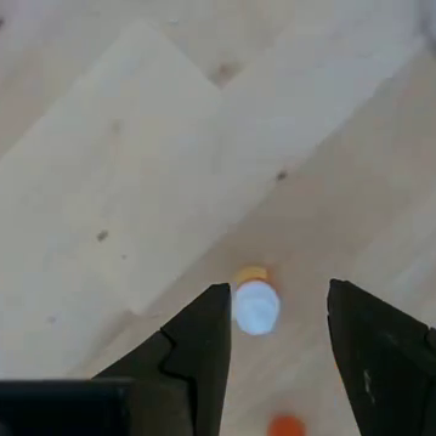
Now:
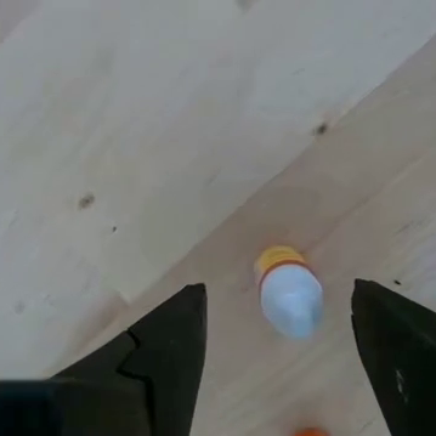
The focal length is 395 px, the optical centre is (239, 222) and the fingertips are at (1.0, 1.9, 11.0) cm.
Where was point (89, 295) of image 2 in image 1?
[105, 308]
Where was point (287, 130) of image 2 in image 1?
[255, 177]
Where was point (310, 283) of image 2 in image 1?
[270, 296]
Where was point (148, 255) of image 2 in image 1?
[151, 275]
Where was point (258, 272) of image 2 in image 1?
[234, 286]
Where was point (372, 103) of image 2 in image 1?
[319, 156]
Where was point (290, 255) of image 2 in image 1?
[257, 273]
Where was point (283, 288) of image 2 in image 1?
[249, 300]
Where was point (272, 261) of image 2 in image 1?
[243, 278]
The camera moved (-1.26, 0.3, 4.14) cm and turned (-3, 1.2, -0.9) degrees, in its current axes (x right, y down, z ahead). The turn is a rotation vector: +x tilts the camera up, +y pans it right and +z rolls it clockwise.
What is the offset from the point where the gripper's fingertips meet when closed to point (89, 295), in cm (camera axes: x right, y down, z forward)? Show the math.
Match in image 1: (105, 308)
Lens distortion: small
With the camera's turn undone = (105, 308) rotated by (3, -1.2, 0.9) degrees = (96, 285)
Shift in y = 285 − 295 = -10 px
Pixels from centre = 285 − 222 = 63 px
Depth = (focal length × move down − pixels from centre × move ahead) / shift = (395 × 0.3 − 63 × 4.14) / (-10) = (118.5 − 260.82) / (-10) = -142.32 / (-10) = 14.2 cm
Right of the camera = (x − centre x) × depth / focal length = (89 − 239) × 14.2 / 395 = -5.4 cm
Down from the camera = (y − centre y) × depth / focal length = (295 − 222) × 14.2 / 395 = 2.6 cm
Offset = (right, down, depth) − fingertips = (-5.4, 2.6, 14.2) − (1.0, 1.9, 11.0) = (-6.4, 0.7, 3.2) cm
Would the fingertips close on that exact spot? no
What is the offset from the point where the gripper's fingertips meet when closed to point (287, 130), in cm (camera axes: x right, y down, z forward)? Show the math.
Match in image 1: (255, 177)
Lens distortion: small
With the camera's turn undone = (255, 177) rotated by (3, -1.2, 0.9) degrees = (248, 156)
Shift in x = 248 − 287 = -39 px
Pixels from centre = 248 − 239 = 9 px
Depth = (focal length × move right − pixels from centre × move ahead) / shift = (395 × (-1.26) − 9 × 4.14) / (-39) = (-497.7 − 37.26) / (-39) = -534.96 / (-39) = 13.7 cm
Right of the camera = (x − centre x) × depth / focal length = (287 − 239) × 13.7 / 395 = 1.7 cm
Down from the camera = (y − centre y) × depth / focal length = (130 − 222) × 13.7 / 395 = -3.2 cm
Offset = (right, down, depth) − fingertips = (1.7, -3.2, 13.7) − (1.0, 1.9, 11.0) = (0.7, -5.1, 2.7) cm
Would the fingertips close on that exact spot? no
